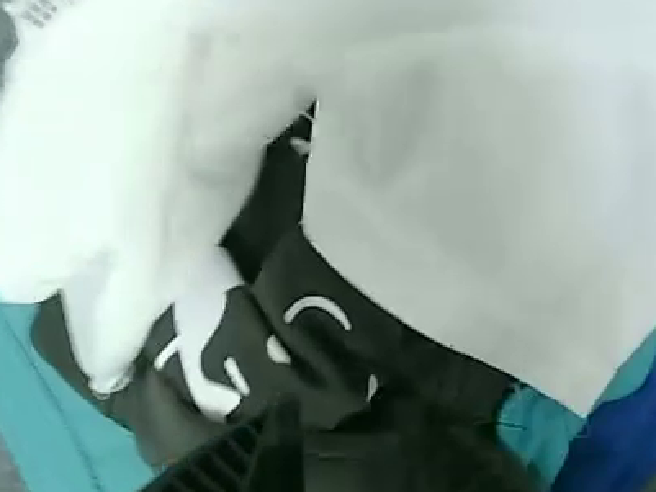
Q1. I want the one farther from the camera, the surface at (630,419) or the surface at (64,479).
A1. The surface at (64,479)

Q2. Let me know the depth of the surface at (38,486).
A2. Approximately 283mm

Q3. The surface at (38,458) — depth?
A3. Approximately 284mm

